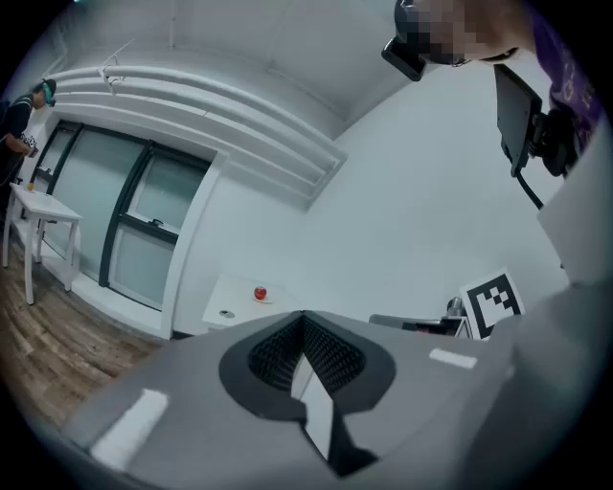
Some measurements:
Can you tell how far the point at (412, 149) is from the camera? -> Its depth is about 597 mm.
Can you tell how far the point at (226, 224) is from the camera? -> Its depth is about 1150 mm.
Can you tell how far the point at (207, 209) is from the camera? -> Its depth is about 1074 mm.
